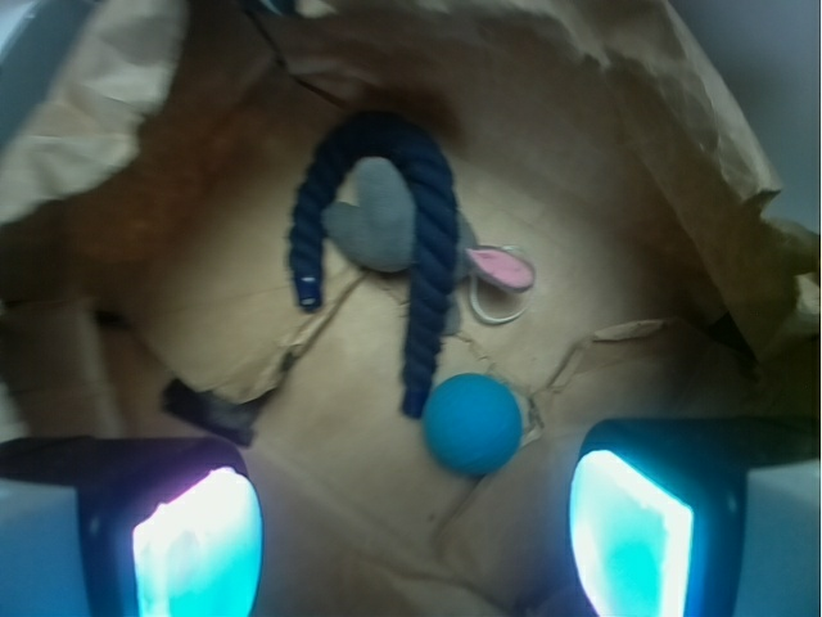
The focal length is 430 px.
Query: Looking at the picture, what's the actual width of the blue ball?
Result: Best guess: 4 cm.
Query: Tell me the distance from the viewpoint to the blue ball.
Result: Its depth is about 16 cm.
